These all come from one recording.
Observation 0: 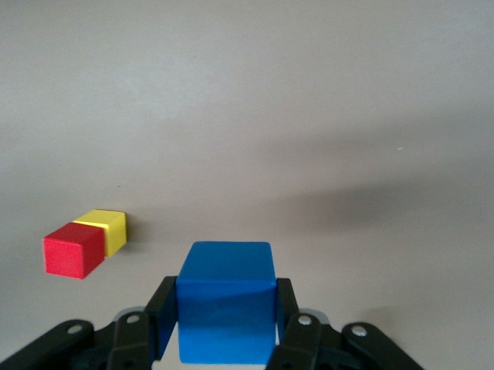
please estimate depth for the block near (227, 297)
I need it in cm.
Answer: Depth: 14.4 centimeters.
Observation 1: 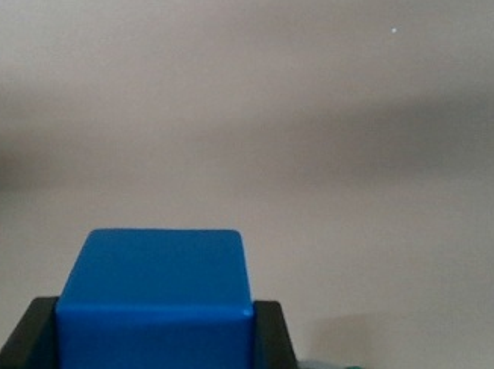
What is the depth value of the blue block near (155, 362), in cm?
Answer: Roughly 14.9 centimeters from the viewpoint.
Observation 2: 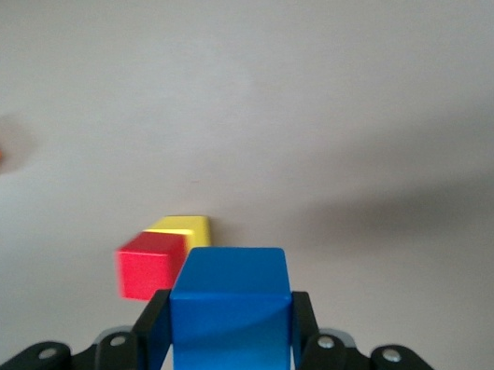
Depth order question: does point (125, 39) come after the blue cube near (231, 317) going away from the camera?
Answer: Yes
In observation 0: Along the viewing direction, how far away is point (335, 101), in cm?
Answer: Point (335, 101) sits about 37.1 centimeters away.
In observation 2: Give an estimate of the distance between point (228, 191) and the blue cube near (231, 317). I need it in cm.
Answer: My estimate is 25.8 centimeters.
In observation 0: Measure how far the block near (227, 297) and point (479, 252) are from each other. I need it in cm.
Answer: I get 41.6 centimeters.
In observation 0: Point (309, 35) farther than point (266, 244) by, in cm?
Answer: Approximately 17.0 centimeters.
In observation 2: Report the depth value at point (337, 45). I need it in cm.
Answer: Roughly 34.5 centimeters from the viewpoint.
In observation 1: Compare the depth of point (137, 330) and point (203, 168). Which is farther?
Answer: Point (203, 168) is further.
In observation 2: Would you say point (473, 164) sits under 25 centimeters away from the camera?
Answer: No
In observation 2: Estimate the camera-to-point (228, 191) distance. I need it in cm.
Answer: Roughly 40.0 centimeters from the viewpoint.
